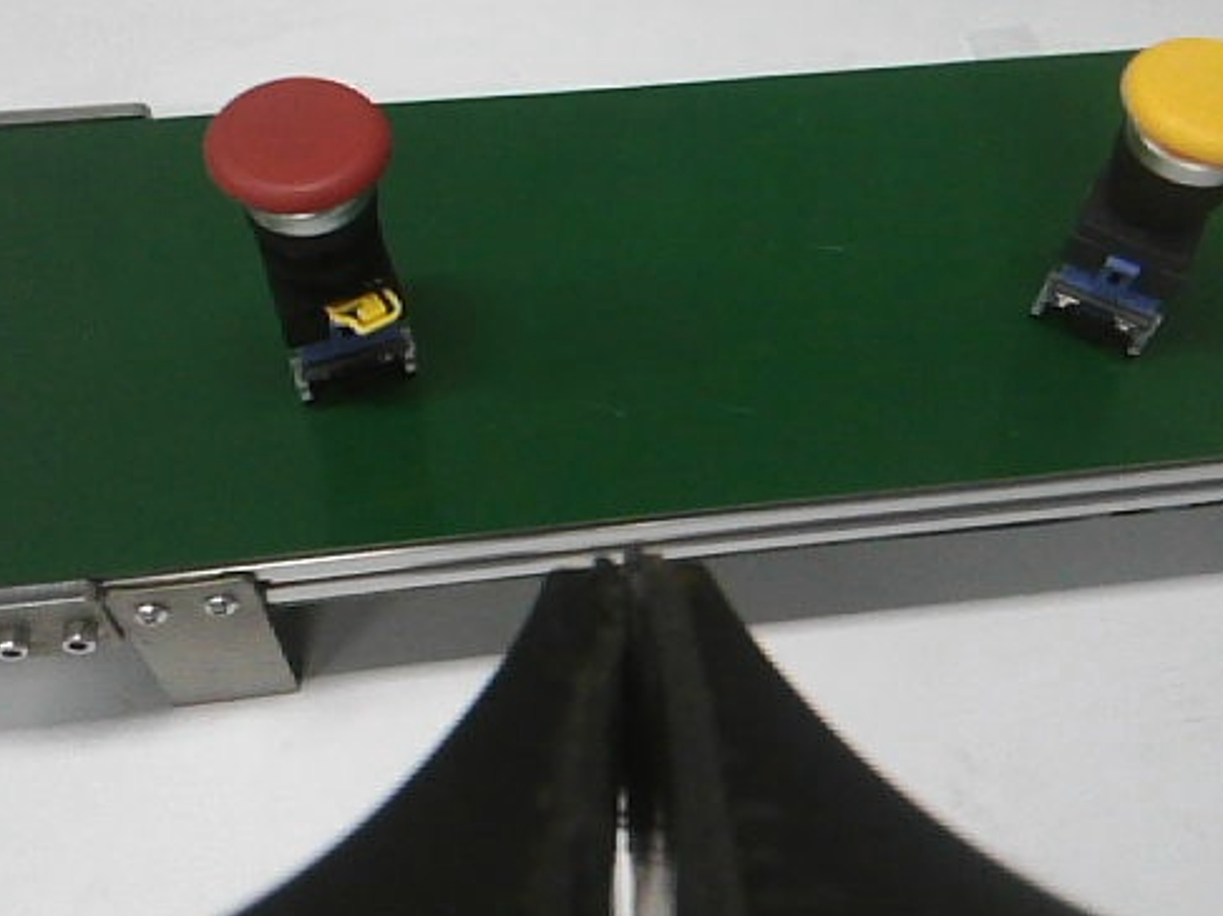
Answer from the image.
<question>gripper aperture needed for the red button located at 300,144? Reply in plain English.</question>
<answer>The breadth of the red button located at 300,144 is about 4 centimetres.</answer>
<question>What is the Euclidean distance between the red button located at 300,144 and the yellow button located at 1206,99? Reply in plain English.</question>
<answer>The distance separating the red button located at 300,144 and the yellow button located at 1206,99 is roughly 20 centimetres.</answer>
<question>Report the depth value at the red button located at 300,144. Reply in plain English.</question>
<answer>The camera is separated from the red button located at 300,144 by 26 centimetres.</answer>
